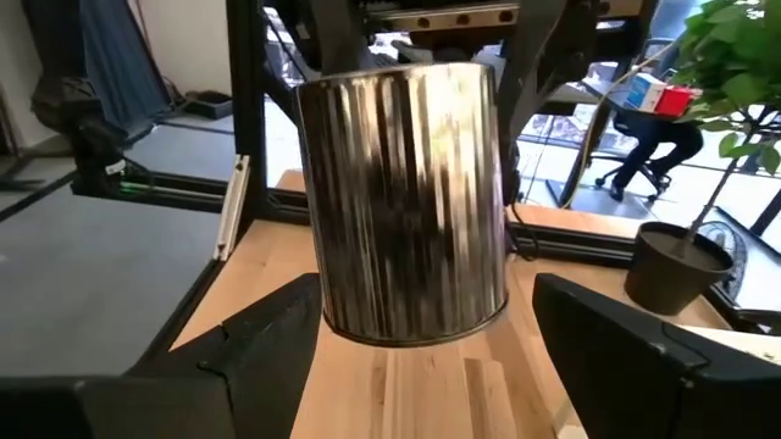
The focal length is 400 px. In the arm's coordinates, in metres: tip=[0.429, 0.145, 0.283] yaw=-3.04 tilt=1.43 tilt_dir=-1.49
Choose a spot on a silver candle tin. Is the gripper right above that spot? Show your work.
Silver candle tin: pixel (403, 201)
Spot straight below the gripper: (433, 306)
Error right in the picture: about -0.011 m
Error up in the picture: about 0.011 m
Picture right, in the arm's axes = (cos(yaw), sin(yaw)) = (cos(-3.04), sin(-3.04)) = (-0.995, -0.101)
Picture up, in the arm's axes = (-sin(yaw), cos(yaw)) = (0.101, -0.995)
Move = error right * picture right + error up * picture up = -0.011 * (-0.995, -0.101) + 0.011 * (0.101, -0.995) = (0.012, -0.010) m
Target = tip + move = (0.429, 0.145) + (0.012, -0.010) = (0.441, 0.135) m
Distance to move = sqrt(0.012^2 + (-0.010)^2) = 0.016 m
Lined up (within 0.02 m)? 0.016 < 0.02, so yes
